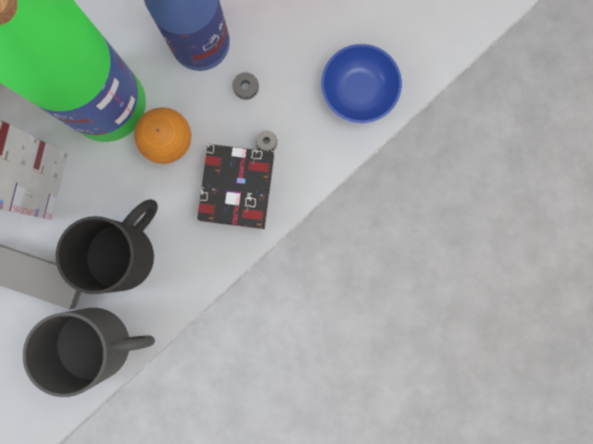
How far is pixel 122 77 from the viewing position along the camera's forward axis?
69.6cm

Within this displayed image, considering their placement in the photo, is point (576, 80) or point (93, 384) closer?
point (93, 384)

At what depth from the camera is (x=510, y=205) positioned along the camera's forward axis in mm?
1535

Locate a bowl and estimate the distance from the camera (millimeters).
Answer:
(361, 83), 801 millimeters

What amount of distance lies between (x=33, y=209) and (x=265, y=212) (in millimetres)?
233

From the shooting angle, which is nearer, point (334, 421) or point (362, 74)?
point (362, 74)

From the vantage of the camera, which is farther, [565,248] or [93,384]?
[565,248]

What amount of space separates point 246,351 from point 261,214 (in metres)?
0.801

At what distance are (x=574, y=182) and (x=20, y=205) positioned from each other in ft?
3.919

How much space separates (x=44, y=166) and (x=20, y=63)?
0.207 metres

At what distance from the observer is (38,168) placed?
0.723m

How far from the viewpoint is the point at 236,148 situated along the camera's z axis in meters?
0.771

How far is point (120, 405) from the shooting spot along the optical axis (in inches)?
59.32

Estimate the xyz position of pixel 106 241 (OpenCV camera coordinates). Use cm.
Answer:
(-20.5, 2.1, 78.9)

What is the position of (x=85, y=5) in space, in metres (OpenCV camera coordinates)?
(-0.233, -0.240, 0.811)

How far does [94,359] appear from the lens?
781 mm

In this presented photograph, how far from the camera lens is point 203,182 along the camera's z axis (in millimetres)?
768

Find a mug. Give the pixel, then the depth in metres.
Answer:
[78,351], 0.782 metres

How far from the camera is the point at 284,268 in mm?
1526
